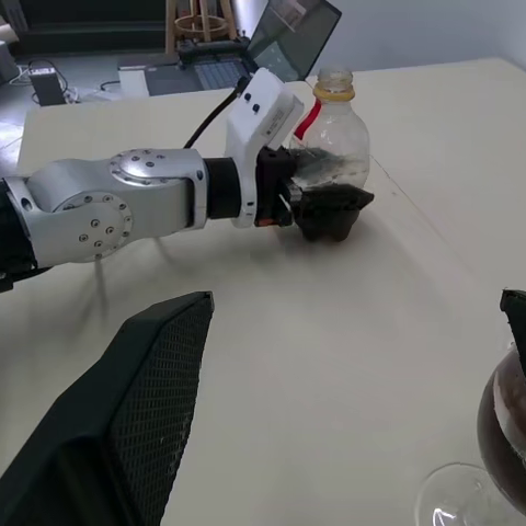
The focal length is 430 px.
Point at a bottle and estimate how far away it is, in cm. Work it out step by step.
Position in the image: (333, 134)
Edges: (326, 68), (331, 183)
Size in the image = √((331 − 326)² + (183 − 68)²) = 115 px
Physical size ≈ 9.2 cm
Depth = focal length × physical size ÷ size in the image = 430 × 9.2 ÷ 115 = 34.4 cm
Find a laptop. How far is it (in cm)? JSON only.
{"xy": [294, 30], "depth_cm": 87.1}
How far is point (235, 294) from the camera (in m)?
0.354
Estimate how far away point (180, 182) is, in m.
0.306
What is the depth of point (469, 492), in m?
0.255
